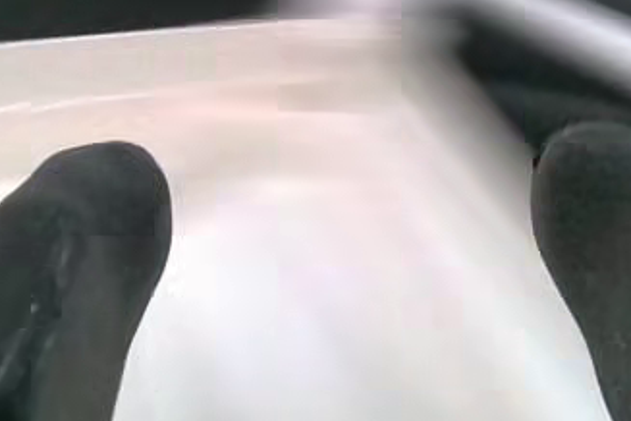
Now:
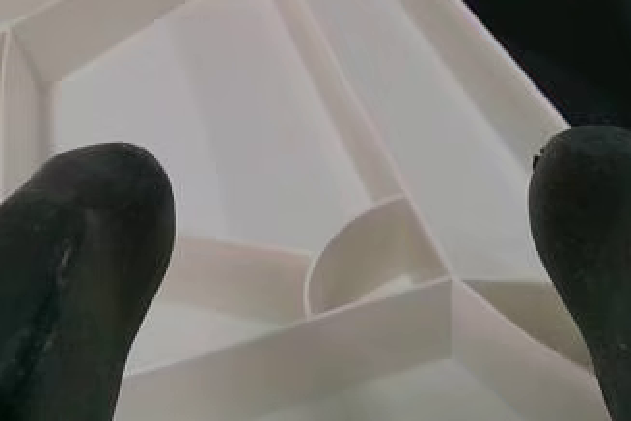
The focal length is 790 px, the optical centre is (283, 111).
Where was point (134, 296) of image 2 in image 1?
on the gripper
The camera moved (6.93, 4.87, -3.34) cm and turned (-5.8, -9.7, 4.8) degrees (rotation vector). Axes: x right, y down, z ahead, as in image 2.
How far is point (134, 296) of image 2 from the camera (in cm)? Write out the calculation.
In image 1: it moves with the camera, so can't triangulate
Estimated depth ≈ 9.4 cm
